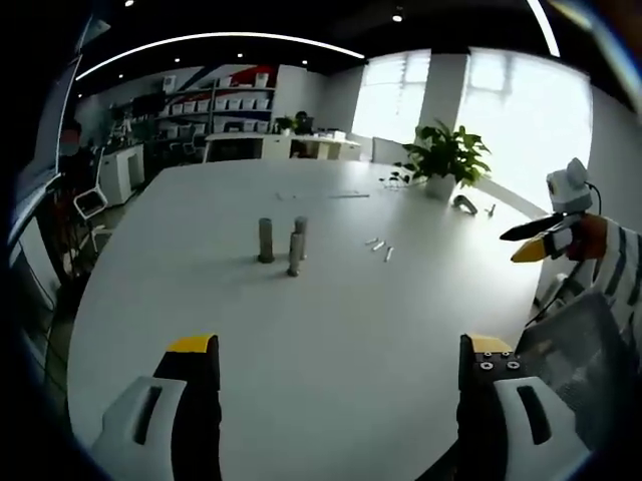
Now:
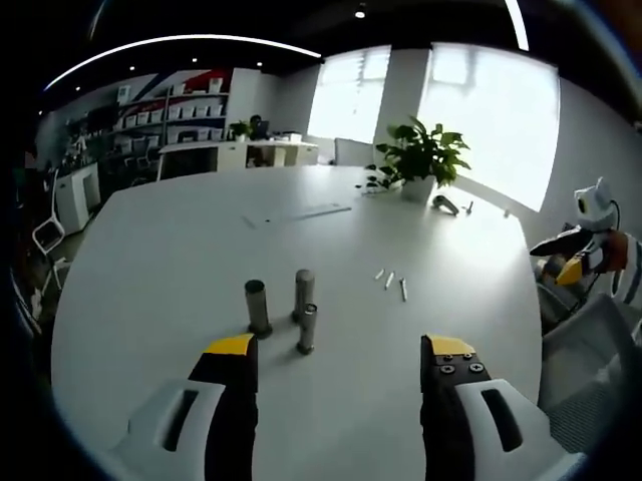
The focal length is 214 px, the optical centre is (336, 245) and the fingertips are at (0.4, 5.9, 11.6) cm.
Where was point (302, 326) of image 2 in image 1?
[291, 251]
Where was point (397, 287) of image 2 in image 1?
[384, 251]
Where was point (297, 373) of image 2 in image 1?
[281, 289]
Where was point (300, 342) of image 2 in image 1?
[289, 268]
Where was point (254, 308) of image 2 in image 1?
[263, 243]
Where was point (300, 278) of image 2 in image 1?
[297, 221]
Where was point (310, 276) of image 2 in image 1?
[305, 221]
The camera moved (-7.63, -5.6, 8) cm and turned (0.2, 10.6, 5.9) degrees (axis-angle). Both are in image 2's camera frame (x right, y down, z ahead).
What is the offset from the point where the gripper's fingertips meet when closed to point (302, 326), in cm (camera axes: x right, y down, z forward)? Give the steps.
Match in image 1: (291, 251)
Lens distortion: too large to triangulate
Depth ≈ 17.9 cm
Right of the camera ≈ -3.0 cm
Down from the camera ≈ 7.2 cm
Offset = (right, down, depth) - fingertips = (-3.0, 7.2, 17.9) - (0.4, 5.9, 11.6) = (-3.4, 1.3, 6.3) cm
Would closing now pinch that exact spot? no
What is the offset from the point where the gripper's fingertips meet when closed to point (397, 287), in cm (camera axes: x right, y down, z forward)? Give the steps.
Match in image 1: (384, 251)
Lens distortion: small
Without the rotation = (384, 251) rotated by (-0.2, -10.6, -5.9) degrees = (344, 249)
Disparity in x = 344 - 397 = -53 px
Pixels from centre = 344 - 336 = 8 px
Depth = (focal length × move right - pixels from centre × move ahead) / disparity = (214 × (-7.63) - 8 × 8) / (-53) = (-1632.82 - 64) / (-53) = -1696.82 / (-53) = 32.0 cm
Right of the camera ≈ 9.6 cm
Down from the camera ≈ 6.4 cm
Offset = (right, down, depth) - fingertips = (9.6, 6.4, 32.0) - (0.4, 5.9, 11.6) = (9.2, 0.5, 20.4) cm
Would closing now pinch that exact spot? no
